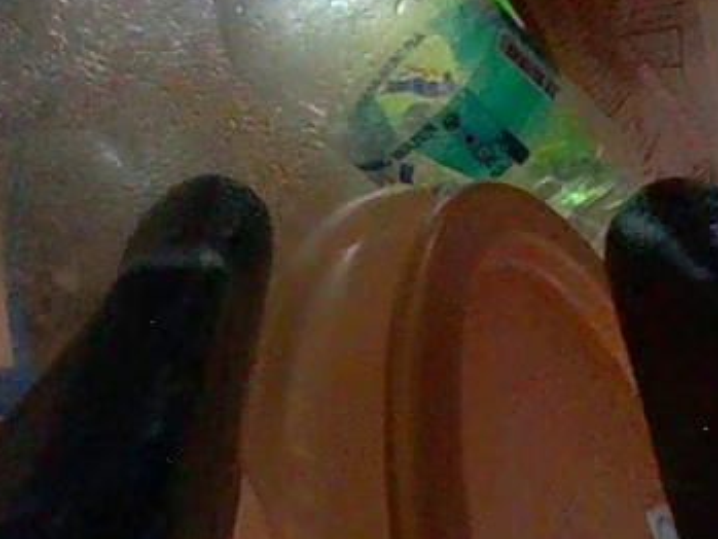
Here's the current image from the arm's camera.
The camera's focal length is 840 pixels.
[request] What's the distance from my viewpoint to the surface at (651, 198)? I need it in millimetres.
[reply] 93 mm
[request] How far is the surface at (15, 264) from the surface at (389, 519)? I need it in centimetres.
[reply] 15.5 cm
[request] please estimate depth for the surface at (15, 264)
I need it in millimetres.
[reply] 217 mm
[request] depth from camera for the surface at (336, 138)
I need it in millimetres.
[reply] 204 mm
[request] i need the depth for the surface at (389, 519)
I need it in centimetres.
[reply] 9.6 cm
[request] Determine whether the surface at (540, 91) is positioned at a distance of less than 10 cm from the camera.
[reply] No
